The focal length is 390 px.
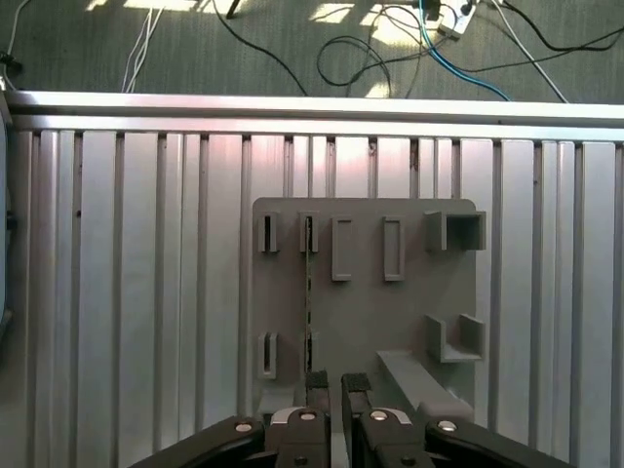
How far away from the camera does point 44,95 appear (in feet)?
1.178

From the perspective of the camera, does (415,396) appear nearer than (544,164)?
Yes

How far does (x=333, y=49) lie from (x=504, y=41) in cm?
54.2

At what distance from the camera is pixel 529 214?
1.199 ft

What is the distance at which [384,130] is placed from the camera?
364mm

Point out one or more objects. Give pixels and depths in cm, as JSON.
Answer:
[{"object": "grey fixture", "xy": [390, 312], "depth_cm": 35.6}]

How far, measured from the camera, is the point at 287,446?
0.354ft

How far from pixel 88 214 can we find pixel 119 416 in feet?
0.632

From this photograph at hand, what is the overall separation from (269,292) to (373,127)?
0.182 metres

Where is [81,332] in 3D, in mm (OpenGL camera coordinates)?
(-215, -88, -359)

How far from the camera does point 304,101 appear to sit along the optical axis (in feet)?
1.190

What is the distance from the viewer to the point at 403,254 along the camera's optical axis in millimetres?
345

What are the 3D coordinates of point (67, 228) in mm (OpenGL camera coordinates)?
(-228, 10, -360)

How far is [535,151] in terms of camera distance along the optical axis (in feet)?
1.219

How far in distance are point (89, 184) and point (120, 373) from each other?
7.10 inches

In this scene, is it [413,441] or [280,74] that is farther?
[280,74]

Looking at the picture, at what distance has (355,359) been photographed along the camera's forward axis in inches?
14.01

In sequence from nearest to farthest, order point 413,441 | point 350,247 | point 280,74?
1. point 413,441
2. point 350,247
3. point 280,74
